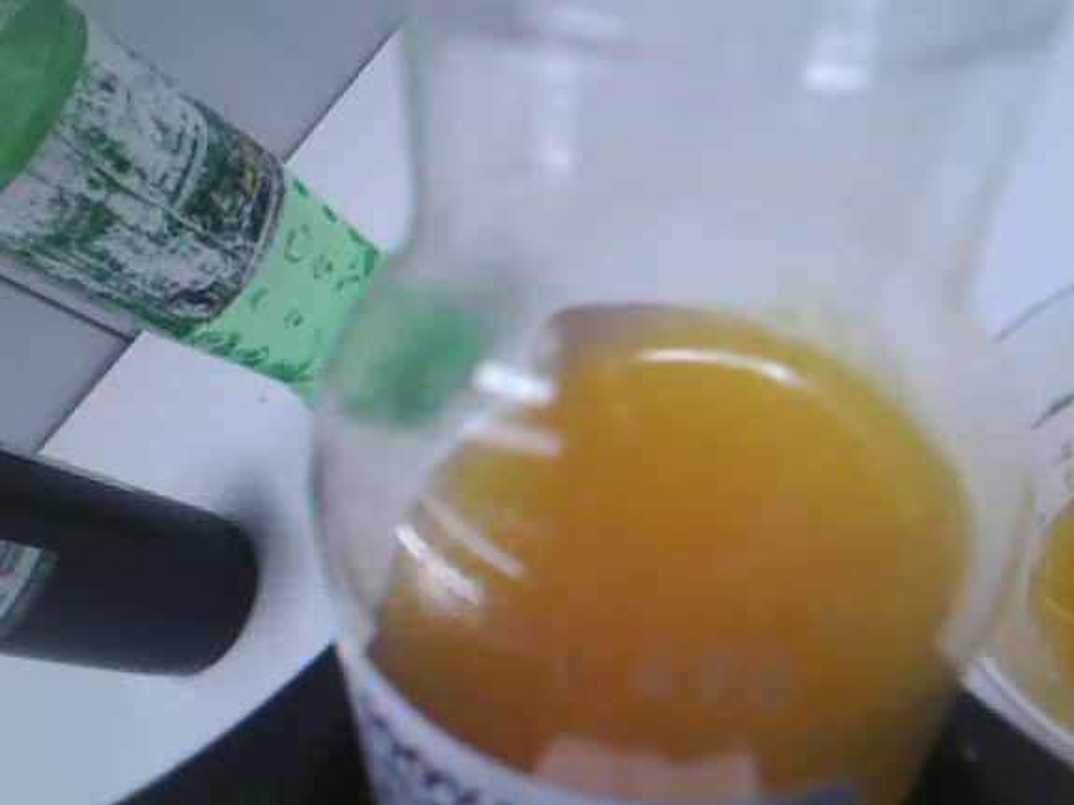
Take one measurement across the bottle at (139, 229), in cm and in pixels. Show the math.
True size ~ 5.4 cm
Edge pixels: (102, 303), (203, 107)
Apparent size = sqrt((203 - 102)**2 + (303 - 107)**2) = 220 px
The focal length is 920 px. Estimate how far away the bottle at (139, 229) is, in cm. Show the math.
Distance = focal length * true size / apparent size = 920 * 5.4 / 220 = 22.6 cm
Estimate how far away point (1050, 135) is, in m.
0.25
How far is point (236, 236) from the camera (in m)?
0.23
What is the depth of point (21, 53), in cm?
19.3
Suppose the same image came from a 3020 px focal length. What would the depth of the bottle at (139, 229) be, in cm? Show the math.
Distance = focal length * true size / apparent size = 3020 * 5.4 / 220 = 74.1 cm
